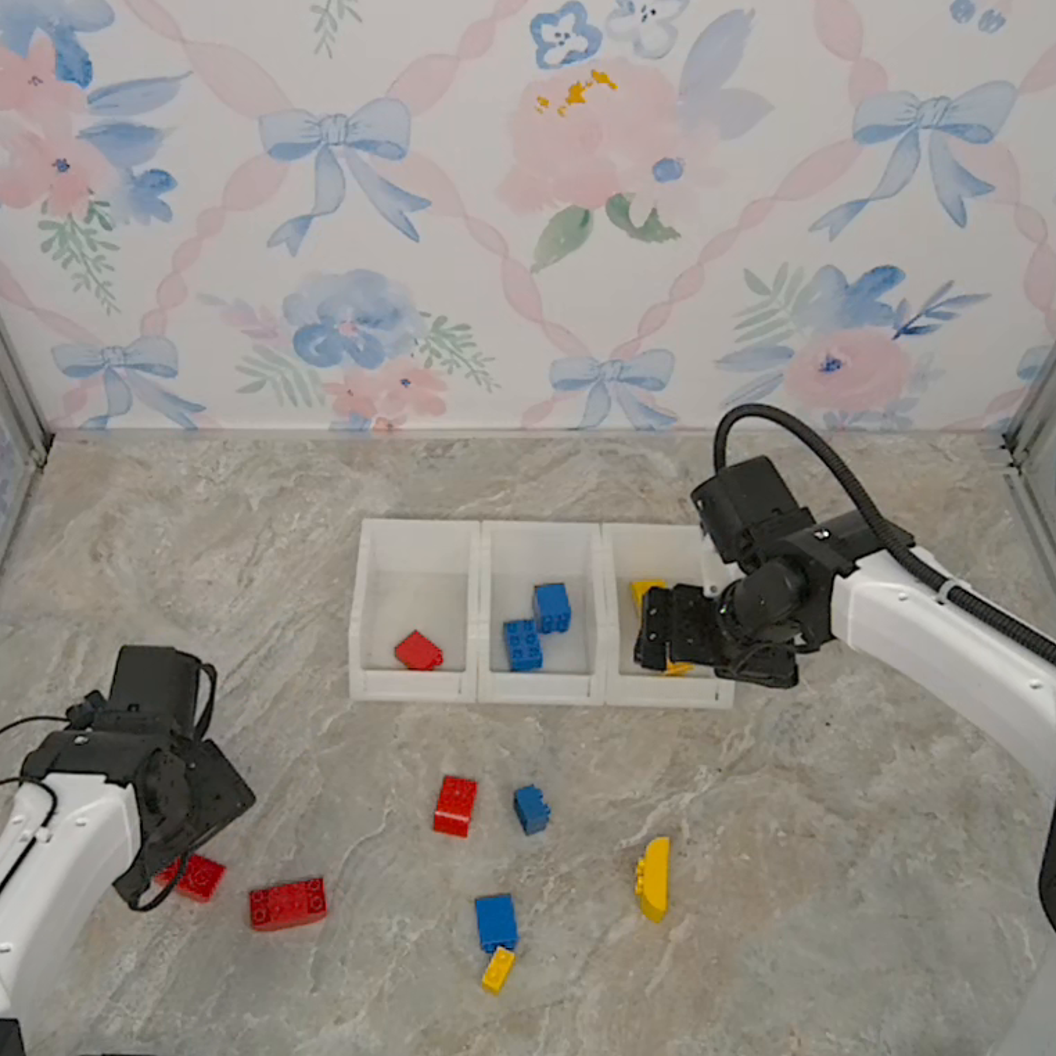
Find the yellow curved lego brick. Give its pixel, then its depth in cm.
(656, 868), 87.6 cm
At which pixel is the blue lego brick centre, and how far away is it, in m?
(499, 919), 0.873 m
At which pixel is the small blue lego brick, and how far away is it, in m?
(531, 807), 0.928 m
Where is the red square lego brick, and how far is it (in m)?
(456, 794), 0.931 m
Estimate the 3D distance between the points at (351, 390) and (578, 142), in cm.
39.1
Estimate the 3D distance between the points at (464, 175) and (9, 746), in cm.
70.2
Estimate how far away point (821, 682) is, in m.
1.02
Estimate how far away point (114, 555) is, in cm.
112.0
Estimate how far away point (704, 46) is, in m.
0.92
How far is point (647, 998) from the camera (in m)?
0.84
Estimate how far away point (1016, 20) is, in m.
0.90
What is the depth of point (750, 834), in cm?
92.7
